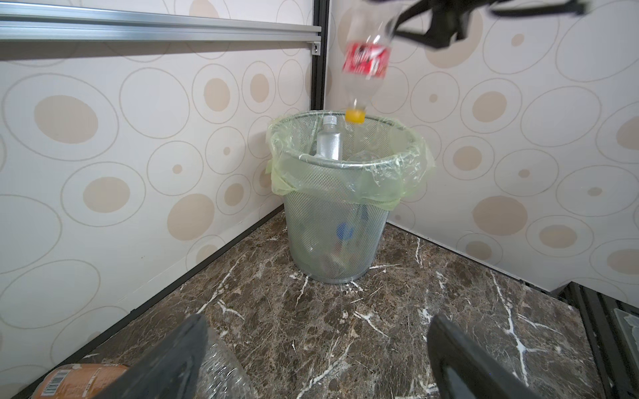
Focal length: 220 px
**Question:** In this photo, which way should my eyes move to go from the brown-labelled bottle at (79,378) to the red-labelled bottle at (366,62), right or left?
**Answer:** Right.

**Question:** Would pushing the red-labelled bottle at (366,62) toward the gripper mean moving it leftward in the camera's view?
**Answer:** Yes.

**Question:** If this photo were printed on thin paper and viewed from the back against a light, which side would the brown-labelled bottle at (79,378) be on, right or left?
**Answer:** Right.

